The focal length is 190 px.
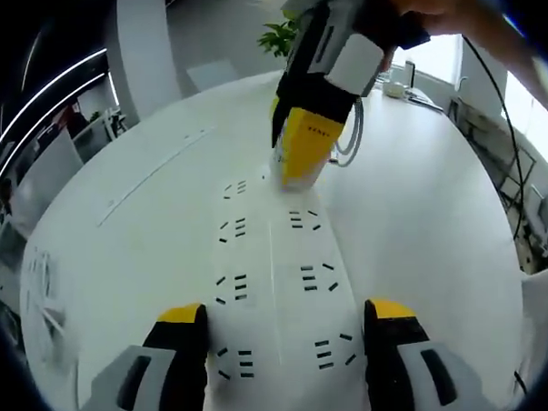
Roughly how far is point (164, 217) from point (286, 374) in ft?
0.648

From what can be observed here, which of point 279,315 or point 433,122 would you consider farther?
point 433,122

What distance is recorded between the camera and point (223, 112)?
44.7cm

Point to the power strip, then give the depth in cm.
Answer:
(278, 289), 9.6 cm

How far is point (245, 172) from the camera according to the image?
0.237 metres

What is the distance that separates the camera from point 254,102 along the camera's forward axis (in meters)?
0.486

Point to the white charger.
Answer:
[282,161]

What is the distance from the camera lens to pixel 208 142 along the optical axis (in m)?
0.318

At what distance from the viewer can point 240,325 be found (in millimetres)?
85

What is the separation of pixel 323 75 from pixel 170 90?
2758mm

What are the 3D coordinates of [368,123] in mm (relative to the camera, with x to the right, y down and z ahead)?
(191, -171, 334)

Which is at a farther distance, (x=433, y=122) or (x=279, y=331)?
(x=433, y=122)

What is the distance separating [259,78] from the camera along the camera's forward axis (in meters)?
0.882

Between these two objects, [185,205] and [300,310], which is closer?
[300,310]

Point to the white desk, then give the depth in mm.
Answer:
(118,169), 324 mm

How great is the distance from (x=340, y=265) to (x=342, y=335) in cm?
4.5

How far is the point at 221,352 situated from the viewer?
0.249 ft

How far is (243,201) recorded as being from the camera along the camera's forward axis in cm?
15.4

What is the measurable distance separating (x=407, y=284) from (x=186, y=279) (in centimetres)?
18.1

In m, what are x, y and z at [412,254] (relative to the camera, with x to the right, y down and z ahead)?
(0.122, 0.042, 0.134)
